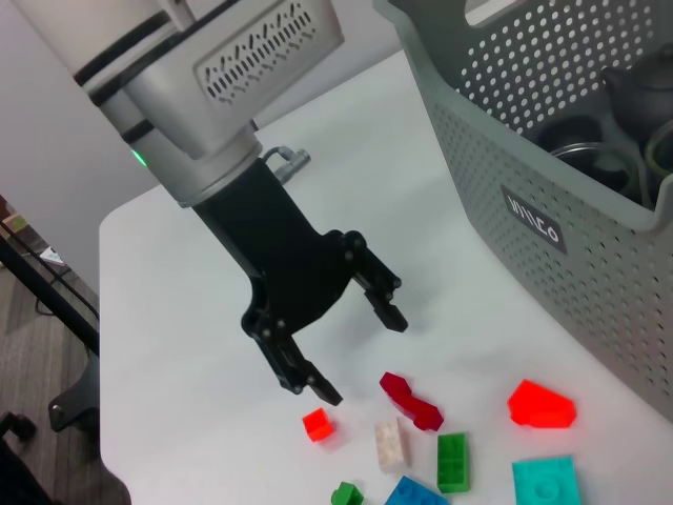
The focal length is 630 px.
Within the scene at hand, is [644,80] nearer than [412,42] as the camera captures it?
No

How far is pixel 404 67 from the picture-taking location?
74.8 centimetres

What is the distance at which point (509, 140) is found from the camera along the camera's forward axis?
1.009ft

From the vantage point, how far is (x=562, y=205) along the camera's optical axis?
0.30m

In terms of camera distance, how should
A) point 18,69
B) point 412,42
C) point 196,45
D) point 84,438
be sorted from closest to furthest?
1. point 196,45
2. point 412,42
3. point 18,69
4. point 84,438

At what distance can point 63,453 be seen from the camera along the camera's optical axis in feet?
5.44

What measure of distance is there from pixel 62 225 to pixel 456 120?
0.68m

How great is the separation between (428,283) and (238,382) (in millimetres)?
163

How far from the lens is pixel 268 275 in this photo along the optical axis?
36.0 centimetres

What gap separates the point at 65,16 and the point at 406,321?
0.27 meters

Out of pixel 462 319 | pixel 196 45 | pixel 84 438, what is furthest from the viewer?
pixel 84 438

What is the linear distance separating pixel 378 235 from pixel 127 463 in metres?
0.27

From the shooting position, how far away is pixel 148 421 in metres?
0.50

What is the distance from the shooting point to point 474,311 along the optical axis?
1.452ft

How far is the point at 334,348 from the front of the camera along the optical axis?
0.47m

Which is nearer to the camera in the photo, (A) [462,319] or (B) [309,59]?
(B) [309,59]

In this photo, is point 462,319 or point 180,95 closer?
point 180,95

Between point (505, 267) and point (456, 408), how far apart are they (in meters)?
0.12

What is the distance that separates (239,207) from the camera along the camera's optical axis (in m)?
0.34

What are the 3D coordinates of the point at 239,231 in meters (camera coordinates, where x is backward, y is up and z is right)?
(-0.346, 0.013, -0.056)

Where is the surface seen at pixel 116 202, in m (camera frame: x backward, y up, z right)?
(-0.866, 0.073, -0.306)

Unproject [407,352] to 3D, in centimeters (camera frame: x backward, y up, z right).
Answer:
(-44.0, -6.7, 4.5)

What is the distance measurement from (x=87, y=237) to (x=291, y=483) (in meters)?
0.62
